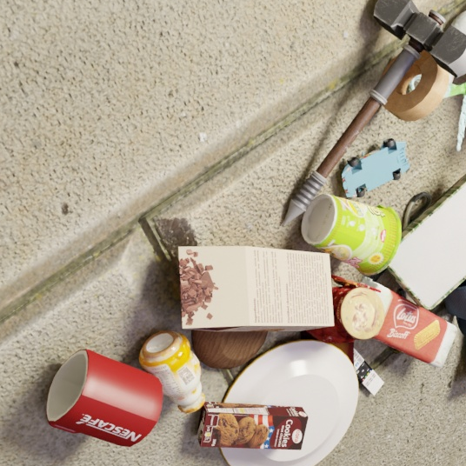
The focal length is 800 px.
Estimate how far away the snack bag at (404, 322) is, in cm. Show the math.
Edge pixels: (362, 282), (458, 335)
Actual span parallel to the image plane ≈ 16.7 cm
Span in the image = √((458 − 362)² + (335 − 282)²) = 110 px
Depth = focal length × actual span ÷ span in the image = 800 × 16.7 ÷ 110 = 121.5 cm
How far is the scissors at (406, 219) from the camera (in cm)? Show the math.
Edge pixels: (426, 191), (371, 279)
Actual span parallel to the image plane ≈ 15.6 cm
Span in the image = √((426 − 371)² + (279 − 191)²) = 104 px
Depth = focal length × actual span ÷ span in the image = 800 × 15.6 ÷ 104 = 120.0 cm
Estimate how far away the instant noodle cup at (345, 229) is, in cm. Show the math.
Edge pixels: (310, 204), (396, 251)
Actual span parallel to the image plane ≈ 13.2 cm
Span in the image = √((396 − 310)² + (251 − 204)²) = 98 px
Depth = focal length × actual span ÷ span in the image = 800 × 13.2 ÷ 98 = 107.8 cm
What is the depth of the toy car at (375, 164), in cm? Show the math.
Edge pixels: (342, 183), (406, 153)
Actual span parallel to the image plane ≈ 9.8 cm
Span in the image = √((406 − 342)² + (183 − 153)²) = 71 px
Depth = focal length × actual span ÷ span in the image = 800 × 9.8 ÷ 71 = 110.4 cm
